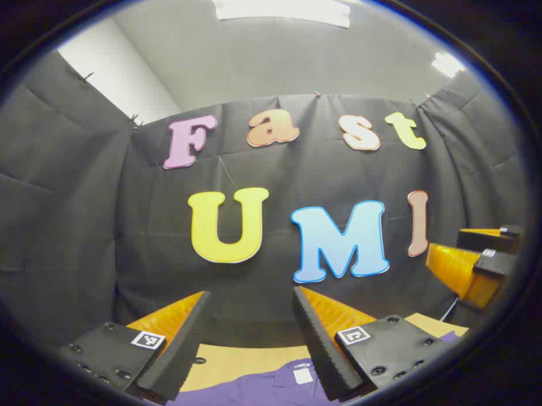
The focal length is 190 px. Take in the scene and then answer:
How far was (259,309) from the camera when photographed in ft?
2.00

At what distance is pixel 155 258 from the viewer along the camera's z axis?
706 mm

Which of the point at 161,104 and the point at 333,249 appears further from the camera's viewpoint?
the point at 161,104

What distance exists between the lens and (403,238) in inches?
25.65

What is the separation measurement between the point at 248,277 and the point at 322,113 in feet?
3.33

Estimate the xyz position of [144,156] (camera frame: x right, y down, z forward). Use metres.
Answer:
(-0.780, -0.343, 0.915)

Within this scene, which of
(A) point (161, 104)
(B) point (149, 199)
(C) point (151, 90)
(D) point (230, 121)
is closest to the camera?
(B) point (149, 199)

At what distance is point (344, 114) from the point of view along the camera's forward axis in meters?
0.90

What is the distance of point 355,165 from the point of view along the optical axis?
77.4 centimetres

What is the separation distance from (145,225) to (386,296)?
3.984ft

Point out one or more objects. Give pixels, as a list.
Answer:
- tan bench (231,359)

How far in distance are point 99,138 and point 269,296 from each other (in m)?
1.33

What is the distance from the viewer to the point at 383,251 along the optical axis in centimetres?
64.0

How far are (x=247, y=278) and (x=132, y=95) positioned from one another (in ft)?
8.16

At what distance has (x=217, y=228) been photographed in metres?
0.74

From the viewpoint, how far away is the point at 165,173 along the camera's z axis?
0.87 metres

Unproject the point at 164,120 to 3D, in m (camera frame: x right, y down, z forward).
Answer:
(-0.722, -0.672, 1.006)

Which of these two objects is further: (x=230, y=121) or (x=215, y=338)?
(x=230, y=121)
